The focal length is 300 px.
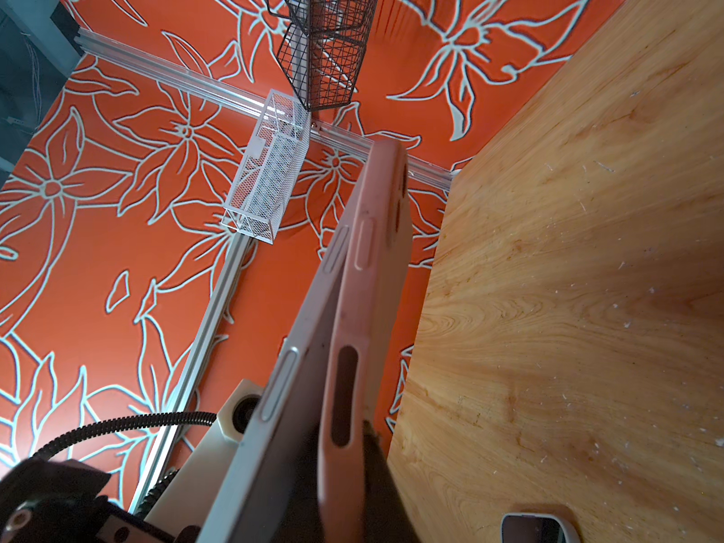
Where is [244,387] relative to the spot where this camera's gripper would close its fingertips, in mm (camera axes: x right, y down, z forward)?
(-71, 23, 101)

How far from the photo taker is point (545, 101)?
0.442m

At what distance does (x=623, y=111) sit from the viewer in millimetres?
304

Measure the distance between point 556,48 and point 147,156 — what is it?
800 mm

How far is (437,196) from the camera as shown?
2.575ft

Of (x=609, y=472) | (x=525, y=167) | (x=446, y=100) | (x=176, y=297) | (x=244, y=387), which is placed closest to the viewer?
(x=244, y=387)

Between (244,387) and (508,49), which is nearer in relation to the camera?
(244,387)

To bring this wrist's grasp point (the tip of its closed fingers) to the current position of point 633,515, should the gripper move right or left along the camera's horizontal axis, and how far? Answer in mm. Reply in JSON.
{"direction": "right", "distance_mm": 173}

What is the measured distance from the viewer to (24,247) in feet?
1.911

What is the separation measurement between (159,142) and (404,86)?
563 millimetres

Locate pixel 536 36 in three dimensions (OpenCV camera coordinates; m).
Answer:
(0.244, -0.310, 0.436)

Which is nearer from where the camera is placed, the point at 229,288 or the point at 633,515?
the point at 633,515

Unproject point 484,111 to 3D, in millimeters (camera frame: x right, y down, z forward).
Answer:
(226, -281, 576)

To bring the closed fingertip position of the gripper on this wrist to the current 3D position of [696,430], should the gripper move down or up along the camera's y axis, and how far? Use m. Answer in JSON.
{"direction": "down", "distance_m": 0.035}

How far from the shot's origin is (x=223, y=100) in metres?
0.703

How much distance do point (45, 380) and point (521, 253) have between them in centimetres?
85.2

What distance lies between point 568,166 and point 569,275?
0.129 m

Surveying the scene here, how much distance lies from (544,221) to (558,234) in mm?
34

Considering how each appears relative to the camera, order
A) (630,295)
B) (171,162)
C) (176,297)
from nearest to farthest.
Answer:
1. (630,295)
2. (176,297)
3. (171,162)

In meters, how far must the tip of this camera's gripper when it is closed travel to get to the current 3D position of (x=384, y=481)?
0.029

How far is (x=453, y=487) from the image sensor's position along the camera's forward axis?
15.00 inches

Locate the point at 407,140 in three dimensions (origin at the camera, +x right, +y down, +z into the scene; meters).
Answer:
(0.102, -0.287, 0.710)

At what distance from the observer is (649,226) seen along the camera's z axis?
24.6 centimetres

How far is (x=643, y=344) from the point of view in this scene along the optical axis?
226 millimetres

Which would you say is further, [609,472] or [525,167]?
[525,167]

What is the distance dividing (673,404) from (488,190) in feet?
1.297

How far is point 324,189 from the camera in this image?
0.734 metres
